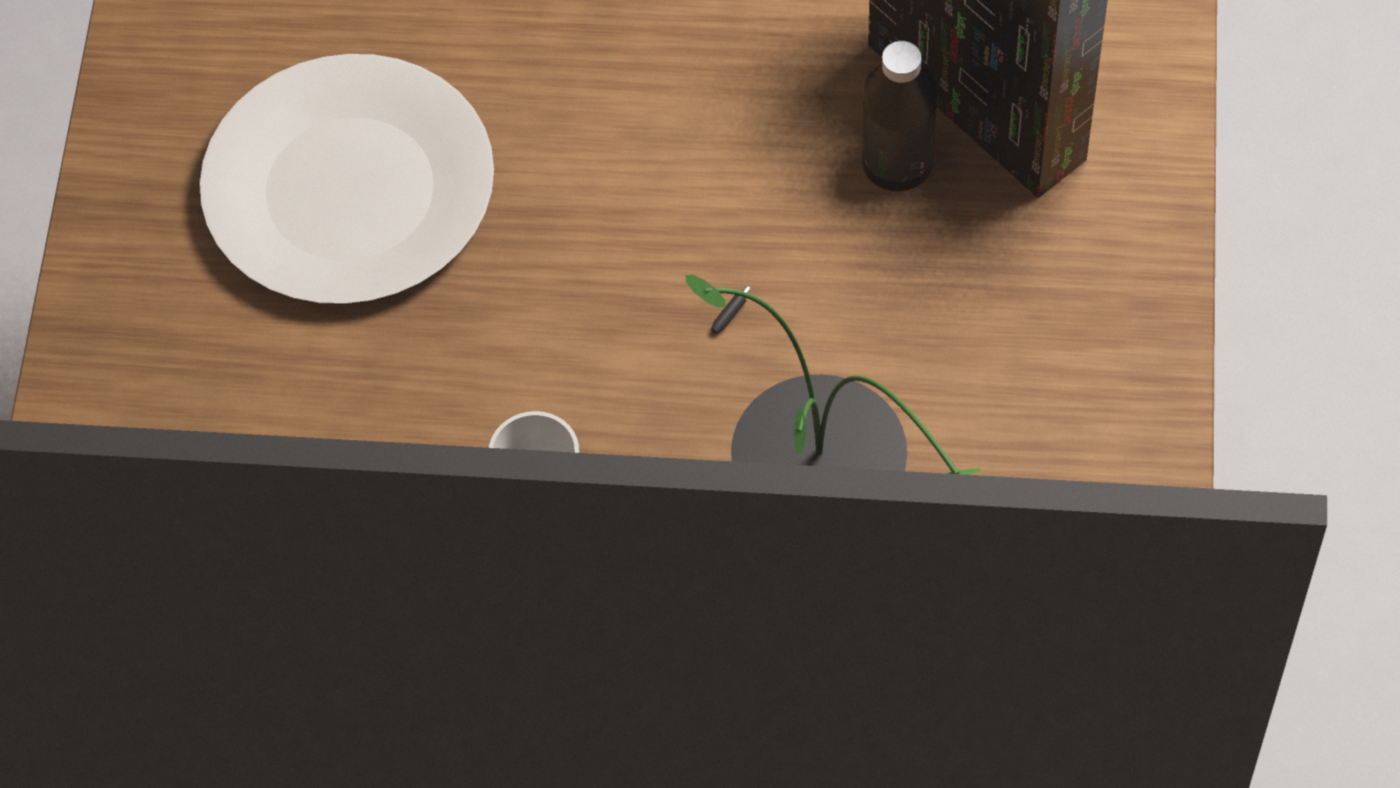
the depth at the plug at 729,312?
~2.74 m
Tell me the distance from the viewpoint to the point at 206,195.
~2.79 m
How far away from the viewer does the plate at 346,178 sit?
~2.82 m
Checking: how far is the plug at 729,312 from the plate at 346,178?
~0.34 m
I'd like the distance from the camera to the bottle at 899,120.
~2.71 m
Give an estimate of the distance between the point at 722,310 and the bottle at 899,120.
~0.21 m
